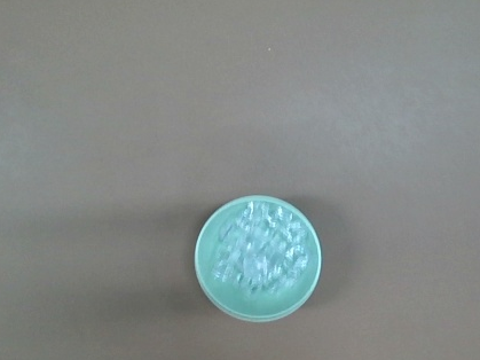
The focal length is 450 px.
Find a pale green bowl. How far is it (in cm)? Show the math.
Position in the image: (259, 257)
Opposite edges: (195, 258), (321, 258)
Size in the image = 321 - 195 = 126 px
True size ≈ 13.5 cm
Depth = focal length × true size / size in the image = 450 × 13.5 / 126 = 48.2 cm
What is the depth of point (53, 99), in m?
0.496
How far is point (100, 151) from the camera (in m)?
0.506
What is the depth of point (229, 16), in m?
0.476
